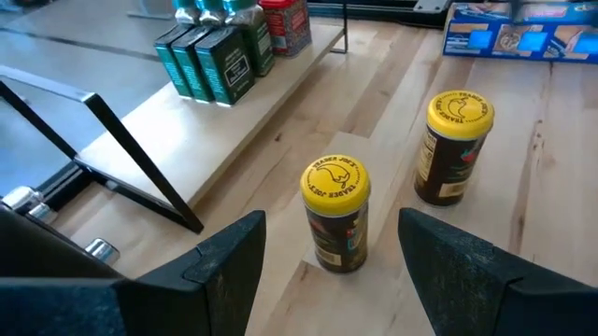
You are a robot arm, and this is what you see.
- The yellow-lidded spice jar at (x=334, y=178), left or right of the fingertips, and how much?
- right 0.013 m
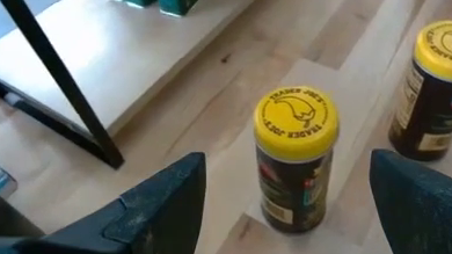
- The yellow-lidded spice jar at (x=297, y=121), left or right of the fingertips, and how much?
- right 0.016 m
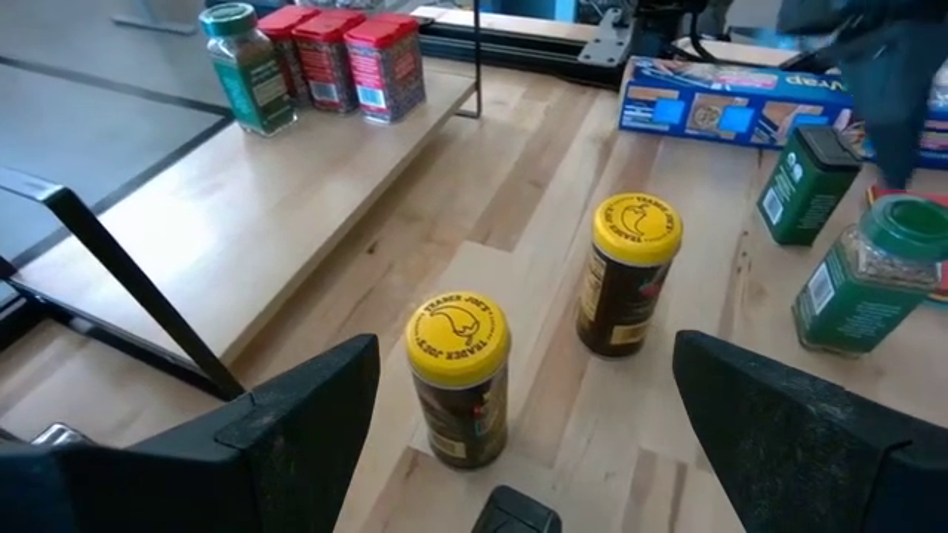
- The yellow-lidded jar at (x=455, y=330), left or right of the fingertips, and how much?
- left 0.020 m
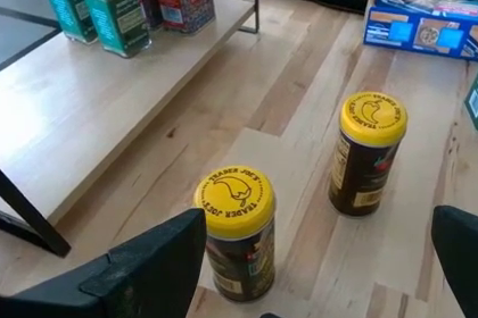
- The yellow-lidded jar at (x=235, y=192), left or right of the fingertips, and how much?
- left 0.038 m
